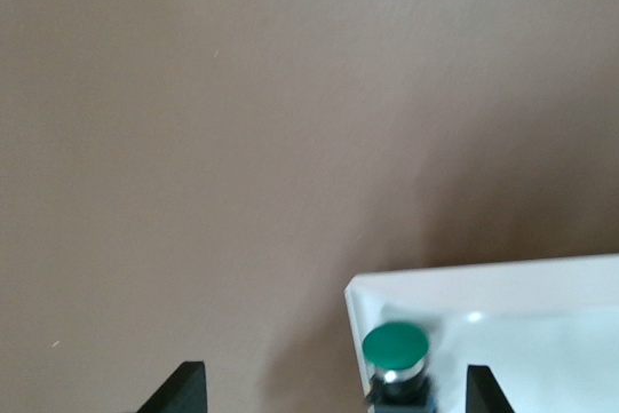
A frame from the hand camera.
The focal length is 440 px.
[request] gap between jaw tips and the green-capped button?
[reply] I'd put it at 8.9 cm.
